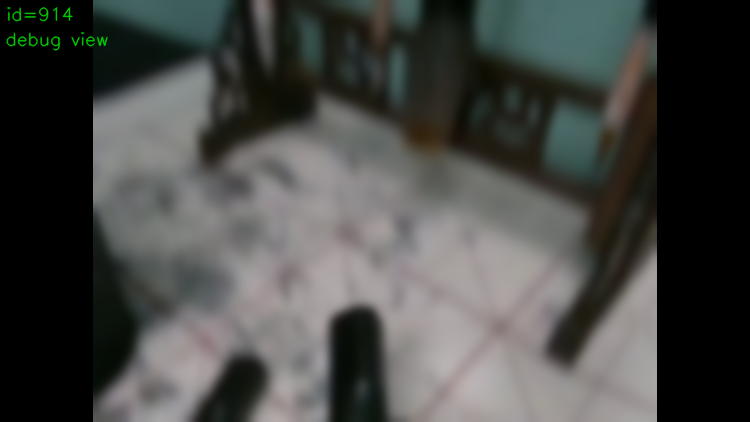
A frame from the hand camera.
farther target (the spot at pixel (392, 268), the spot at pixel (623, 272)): spot at pixel (392, 268)
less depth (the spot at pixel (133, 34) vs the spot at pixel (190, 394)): spot at pixel (190, 394)
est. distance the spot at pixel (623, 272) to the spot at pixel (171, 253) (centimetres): 22.6
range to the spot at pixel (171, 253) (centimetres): 31.0
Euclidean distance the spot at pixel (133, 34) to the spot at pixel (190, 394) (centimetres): 44.6
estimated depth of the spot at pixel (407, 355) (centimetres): 26.4
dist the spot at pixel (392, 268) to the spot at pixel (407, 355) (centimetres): 5.9
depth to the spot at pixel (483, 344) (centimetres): 27.2
